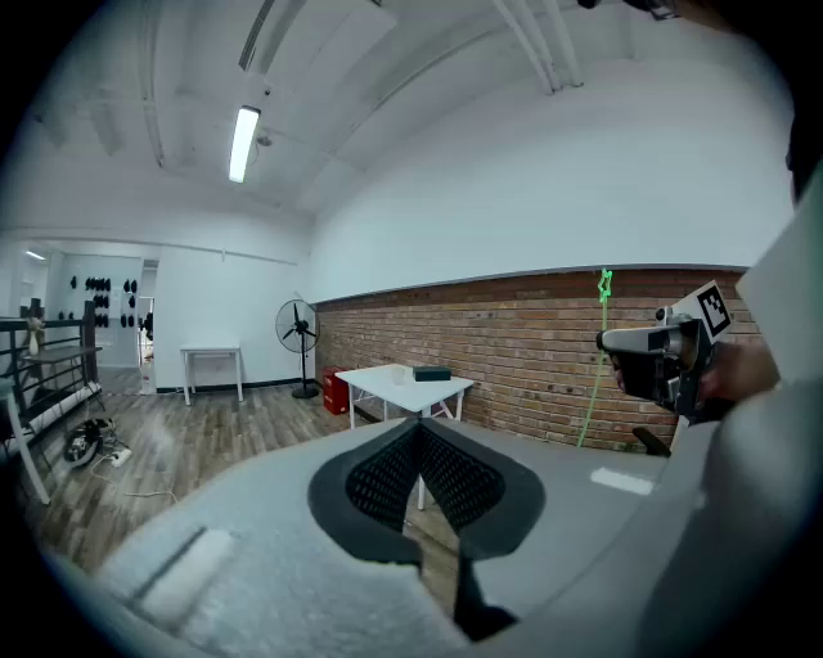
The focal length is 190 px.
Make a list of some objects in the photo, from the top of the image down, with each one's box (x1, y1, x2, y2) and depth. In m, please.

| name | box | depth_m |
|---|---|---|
| black standing fan | [275, 299, 319, 398] | 2.563 |
| white side table | [336, 364, 473, 510] | 0.970 |
| red crate | [321, 366, 348, 415] | 2.175 |
| white cup | [391, 366, 405, 386] | 1.156 |

